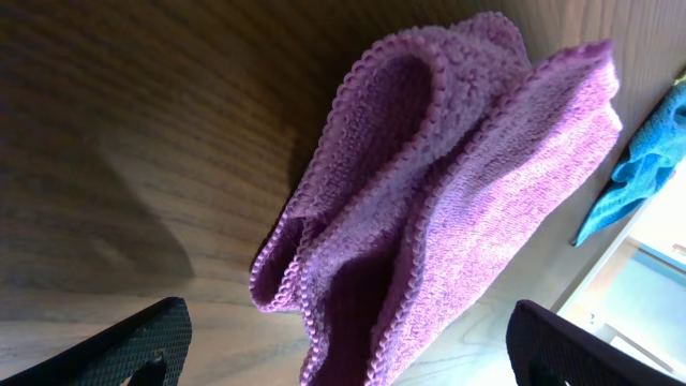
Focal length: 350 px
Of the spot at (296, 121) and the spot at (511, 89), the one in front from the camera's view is the spot at (511, 89).
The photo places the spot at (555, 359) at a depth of 7cm.
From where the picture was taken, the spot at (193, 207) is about 9cm away.
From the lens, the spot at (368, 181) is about 8cm away.
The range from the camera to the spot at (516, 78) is 7cm.
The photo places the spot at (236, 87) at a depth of 8cm.
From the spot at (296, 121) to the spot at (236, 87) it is 2cm.
